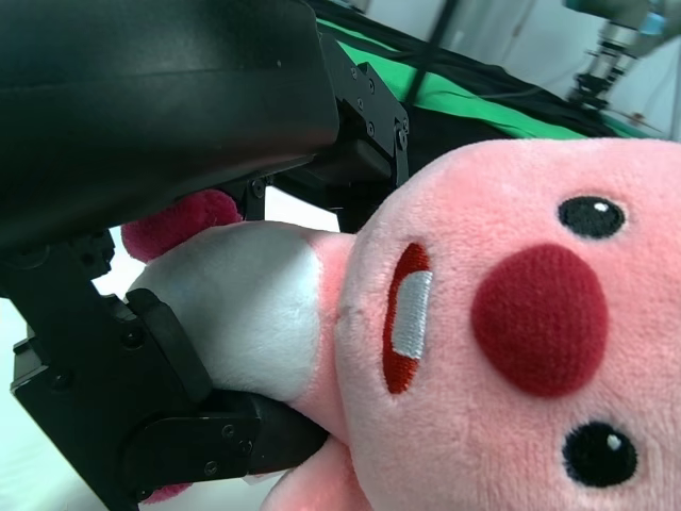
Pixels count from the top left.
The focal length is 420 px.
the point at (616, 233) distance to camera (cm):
6.5
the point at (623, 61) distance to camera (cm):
99.9
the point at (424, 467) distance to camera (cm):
6.9
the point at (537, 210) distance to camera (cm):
7.1
